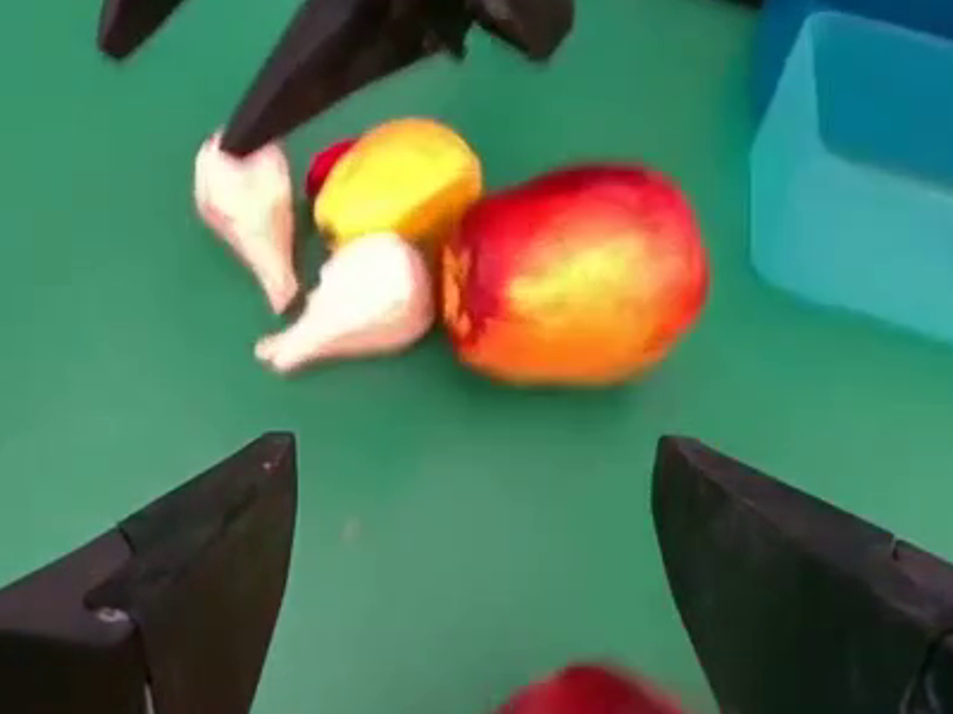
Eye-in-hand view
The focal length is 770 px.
More than 0.06 m wide: is that true of the red-and-yellow round fruit at x=575, y=270?

Yes

What's the range from the camera to the red-and-yellow round fruit at x=575, y=270 (m)? Leave out the unit.

0.23

